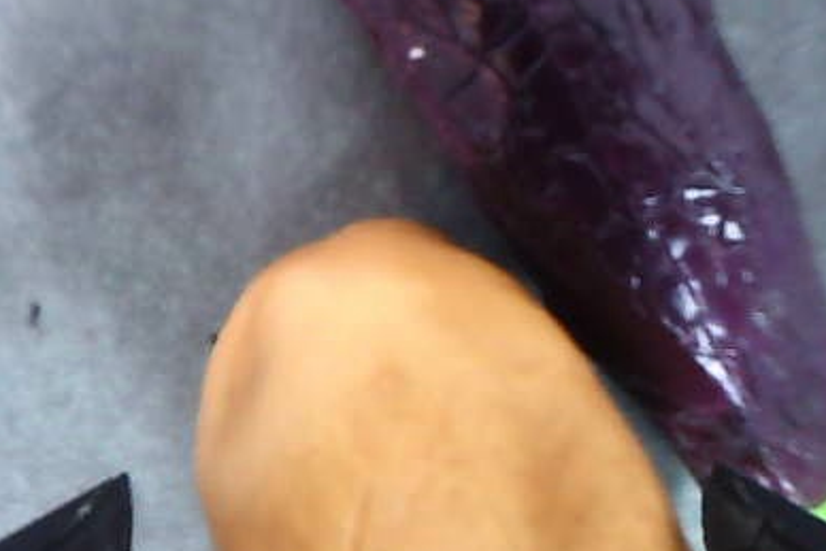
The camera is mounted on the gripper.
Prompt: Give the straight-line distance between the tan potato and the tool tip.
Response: approx. 0.7 inches

